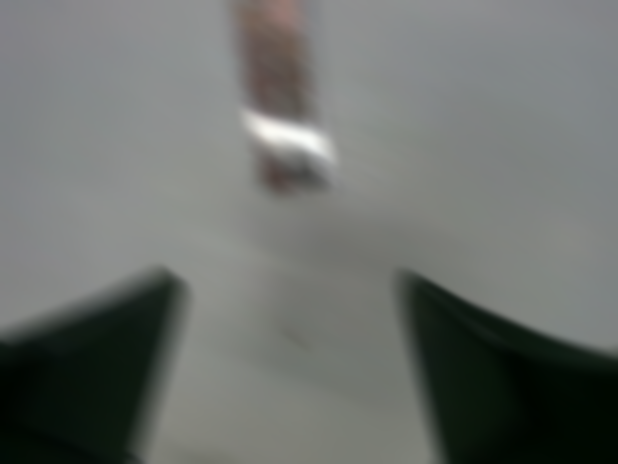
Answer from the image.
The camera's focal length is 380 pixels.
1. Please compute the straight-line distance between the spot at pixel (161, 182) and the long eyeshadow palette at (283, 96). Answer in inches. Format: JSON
{"result_in": 4.1}
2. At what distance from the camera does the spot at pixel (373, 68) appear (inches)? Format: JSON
{"result_in": 9.9}
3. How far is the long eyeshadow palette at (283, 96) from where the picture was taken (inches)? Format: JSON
{"result_in": 9.9}
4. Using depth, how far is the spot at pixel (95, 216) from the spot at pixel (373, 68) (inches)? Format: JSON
{"result_in": 8.7}
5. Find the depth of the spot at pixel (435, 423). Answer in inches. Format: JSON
{"result_in": 4.5}
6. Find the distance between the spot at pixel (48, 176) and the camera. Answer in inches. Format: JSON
{"result_in": 10.5}
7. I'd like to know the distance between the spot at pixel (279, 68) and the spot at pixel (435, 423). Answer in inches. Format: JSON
{"result_in": 8.8}
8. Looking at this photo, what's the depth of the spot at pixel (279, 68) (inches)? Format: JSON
{"result_in": 9.8}
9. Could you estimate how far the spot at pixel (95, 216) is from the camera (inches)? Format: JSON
{"result_in": 10.6}
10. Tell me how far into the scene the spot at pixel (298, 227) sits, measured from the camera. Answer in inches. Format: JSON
{"result_in": 10.5}
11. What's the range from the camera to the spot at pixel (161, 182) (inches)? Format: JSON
{"result_in": 10.4}
